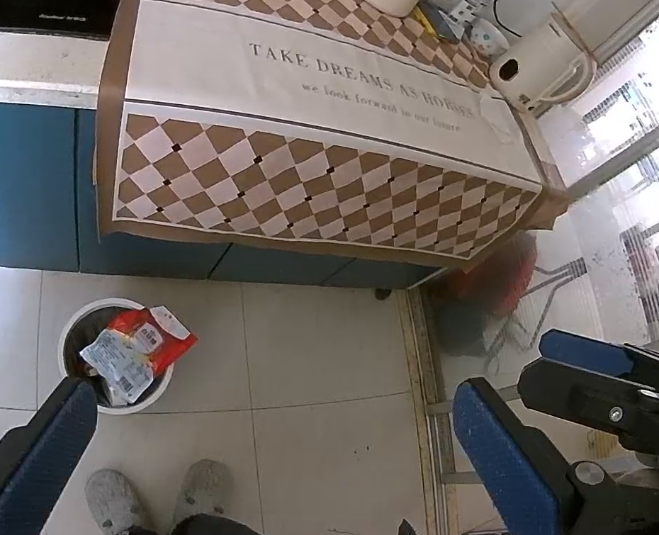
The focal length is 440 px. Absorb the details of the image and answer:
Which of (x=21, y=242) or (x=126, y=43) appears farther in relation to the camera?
(x=21, y=242)

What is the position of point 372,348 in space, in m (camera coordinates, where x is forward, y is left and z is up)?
(1.463, -0.149, -0.275)

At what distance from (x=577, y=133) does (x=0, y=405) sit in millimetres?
1694

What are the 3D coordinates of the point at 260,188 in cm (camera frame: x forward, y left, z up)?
(68.3, 11.0, 12.6)

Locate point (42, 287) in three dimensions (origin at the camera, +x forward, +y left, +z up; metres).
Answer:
(0.985, 0.766, -0.060)

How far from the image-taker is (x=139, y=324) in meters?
0.85

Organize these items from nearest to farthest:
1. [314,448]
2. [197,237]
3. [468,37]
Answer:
1. [197,237]
2. [468,37]
3. [314,448]

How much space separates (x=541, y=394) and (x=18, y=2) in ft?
2.36

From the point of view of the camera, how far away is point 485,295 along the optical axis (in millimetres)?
1419

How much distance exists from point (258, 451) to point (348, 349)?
44.9 cm

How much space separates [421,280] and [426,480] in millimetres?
705

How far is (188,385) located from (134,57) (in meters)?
0.88

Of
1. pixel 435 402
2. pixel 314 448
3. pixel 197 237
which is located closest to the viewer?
pixel 197 237

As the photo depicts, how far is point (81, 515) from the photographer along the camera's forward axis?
835 mm

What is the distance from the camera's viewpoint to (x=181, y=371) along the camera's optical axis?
3.651ft

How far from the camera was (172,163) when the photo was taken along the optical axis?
584 mm

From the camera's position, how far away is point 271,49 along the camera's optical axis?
0.60m

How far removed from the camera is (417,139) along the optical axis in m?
0.69

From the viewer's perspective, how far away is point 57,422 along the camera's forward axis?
0.08m

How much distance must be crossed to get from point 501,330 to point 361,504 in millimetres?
722

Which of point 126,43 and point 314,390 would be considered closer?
point 126,43

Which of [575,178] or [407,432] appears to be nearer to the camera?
[575,178]

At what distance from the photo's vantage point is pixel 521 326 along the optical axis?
1296 millimetres
